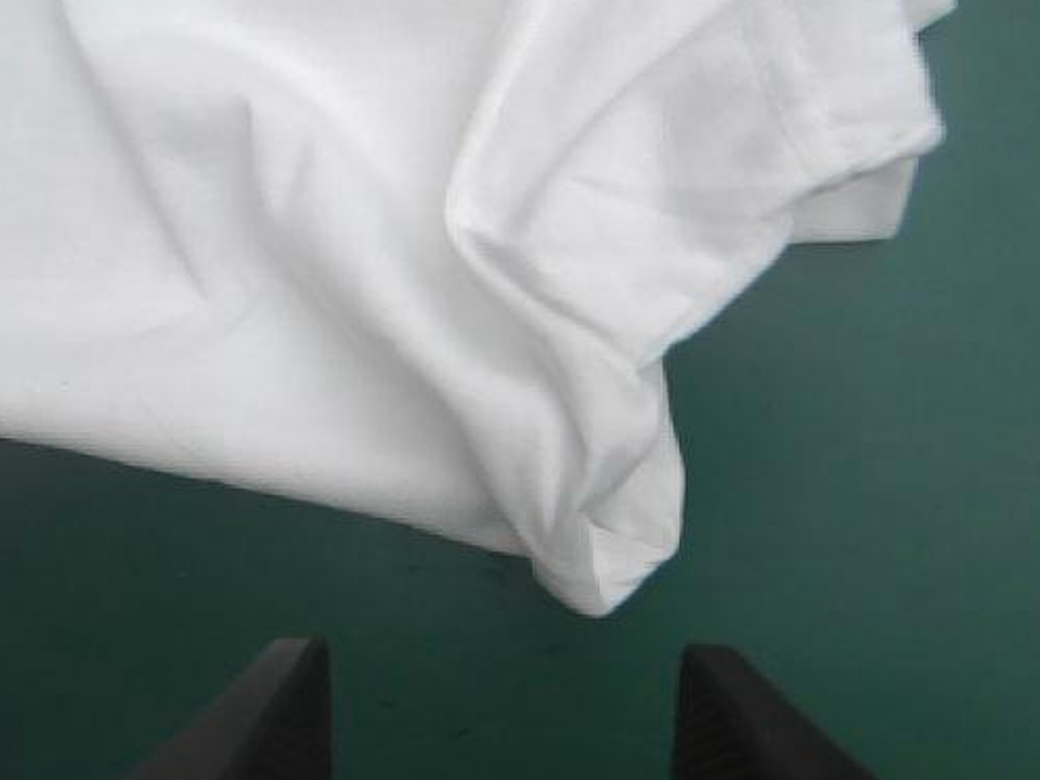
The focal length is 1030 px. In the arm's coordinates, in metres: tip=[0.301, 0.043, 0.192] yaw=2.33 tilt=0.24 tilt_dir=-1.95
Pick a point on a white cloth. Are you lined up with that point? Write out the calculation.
White cloth: at (359, 250)
Going straight down, the gripper lands at: (546, 514)
Error right in the picture ≈ -0.043 m
Error up in the picture ≈ 0.058 m
Picture right, in the arm's axes = (cos(yaw), sin(yaw)) = (cos(2.33), sin(2.33)) = (-0.688, 0.725)
Picture up, in the arm's axes = (-sin(yaw), cos(yaw)) = (-0.725, -0.688)
Move = error right × picture right + error up × picture up = -0.043 × (-0.688, 0.725) + 0.058 × (-0.725, -0.688) = (-0.012, -0.071) m
New position = tip + move = (0.301, 0.043) + (-0.012, -0.071) = (0.289, -0.028) m
Distance to move = √((-0.012)² + (-0.071)²) = 0.072 m
Lined up (within 0.02 m)? 0.072 ≥ 0.02, so no
